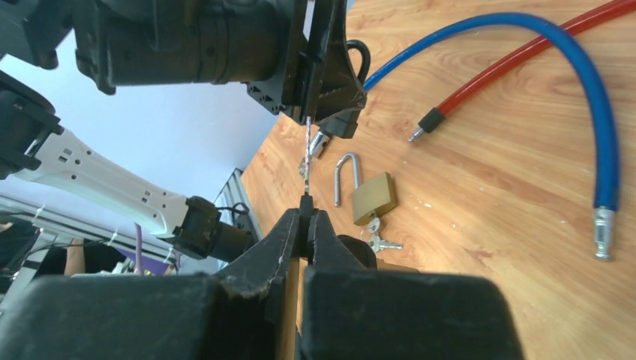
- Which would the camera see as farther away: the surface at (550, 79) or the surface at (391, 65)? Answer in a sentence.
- The surface at (391, 65) sits farther back.
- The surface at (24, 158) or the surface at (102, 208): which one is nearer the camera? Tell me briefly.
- The surface at (24, 158), by the look of it.
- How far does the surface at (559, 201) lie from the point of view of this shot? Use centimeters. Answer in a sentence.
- It's 23.3 cm away.
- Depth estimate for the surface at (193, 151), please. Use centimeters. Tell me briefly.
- 79.1 cm or so.
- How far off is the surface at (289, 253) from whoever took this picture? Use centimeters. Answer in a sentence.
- Its depth is about 9.3 cm.
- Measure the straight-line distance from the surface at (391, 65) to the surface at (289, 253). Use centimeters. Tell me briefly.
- Close to 44.6 cm.
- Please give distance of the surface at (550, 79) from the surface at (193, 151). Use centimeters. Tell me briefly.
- roughly 71.9 cm
